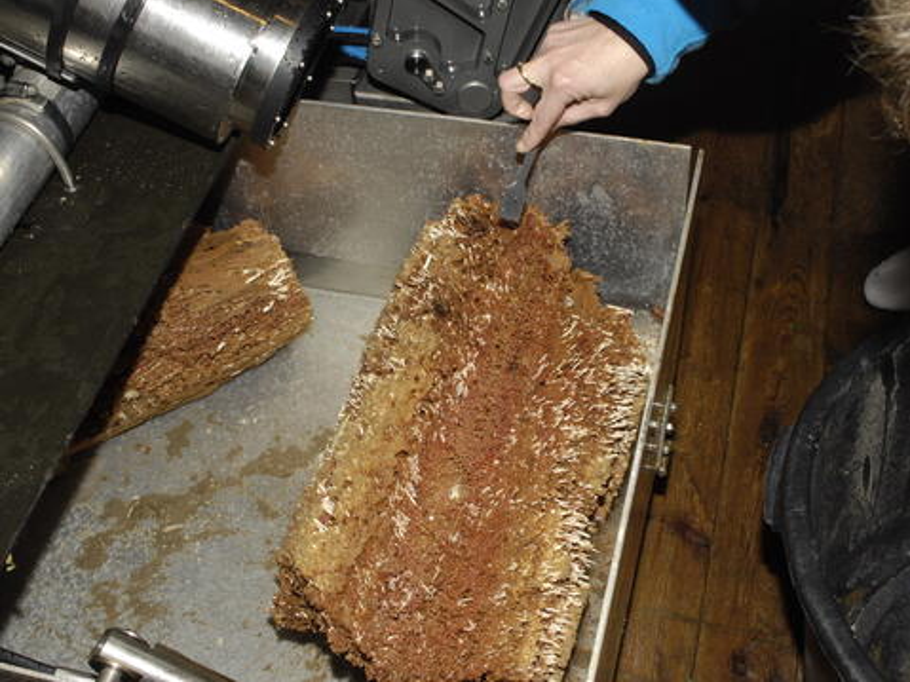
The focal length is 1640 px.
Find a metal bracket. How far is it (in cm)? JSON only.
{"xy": [660, 435], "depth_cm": 132.1}
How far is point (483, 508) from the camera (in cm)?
120.8
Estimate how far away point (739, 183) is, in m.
1.730
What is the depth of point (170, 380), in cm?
138.0
